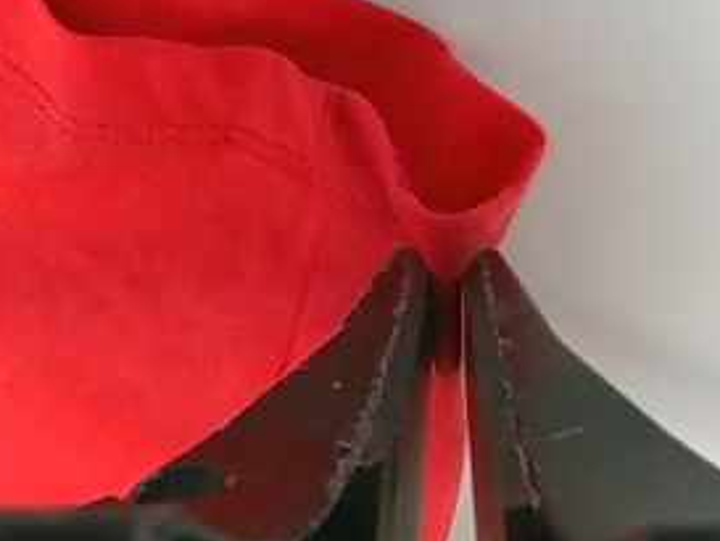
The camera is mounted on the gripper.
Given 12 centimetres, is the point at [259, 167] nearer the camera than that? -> No
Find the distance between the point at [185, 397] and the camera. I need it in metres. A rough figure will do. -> It's 0.19 metres away.
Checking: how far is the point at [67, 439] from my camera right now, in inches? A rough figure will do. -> That's 8 inches.
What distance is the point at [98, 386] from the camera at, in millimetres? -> Looks like 196 millimetres.
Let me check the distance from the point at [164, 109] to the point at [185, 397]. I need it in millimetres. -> Roughly 53 millimetres in a straight line.
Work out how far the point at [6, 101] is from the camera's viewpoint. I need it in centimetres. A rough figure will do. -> 18 centimetres or so.
